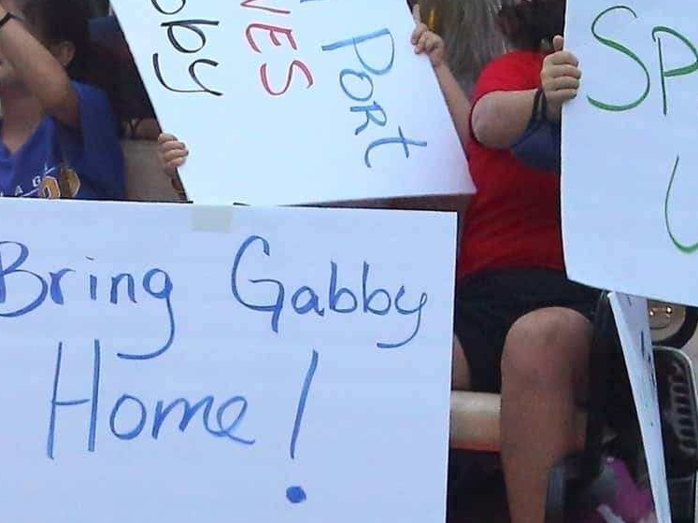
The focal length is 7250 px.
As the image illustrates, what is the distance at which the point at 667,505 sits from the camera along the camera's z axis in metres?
12.7

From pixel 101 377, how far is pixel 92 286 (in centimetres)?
16

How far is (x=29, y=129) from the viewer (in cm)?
1360

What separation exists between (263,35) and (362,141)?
0.88ft

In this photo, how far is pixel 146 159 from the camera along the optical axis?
1372 centimetres

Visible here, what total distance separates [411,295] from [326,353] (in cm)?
19

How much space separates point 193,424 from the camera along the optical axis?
12.3 m

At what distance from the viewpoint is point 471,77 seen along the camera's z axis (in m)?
13.5

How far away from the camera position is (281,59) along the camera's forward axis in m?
12.9

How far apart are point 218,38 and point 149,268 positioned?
25.2 inches

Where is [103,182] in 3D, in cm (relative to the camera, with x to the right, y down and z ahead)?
(-45, -15, 1342)

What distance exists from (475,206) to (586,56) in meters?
0.72

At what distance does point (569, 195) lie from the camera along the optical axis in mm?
12214

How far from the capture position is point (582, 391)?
12335mm

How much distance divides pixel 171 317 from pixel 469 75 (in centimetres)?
131

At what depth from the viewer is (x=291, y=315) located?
12.3m

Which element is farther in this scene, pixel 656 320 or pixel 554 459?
pixel 656 320

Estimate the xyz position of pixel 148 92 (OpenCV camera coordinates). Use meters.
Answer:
(-0.36, -0.30, 13.00)

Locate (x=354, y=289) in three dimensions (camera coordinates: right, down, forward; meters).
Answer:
(0.01, 0.05, 12.24)
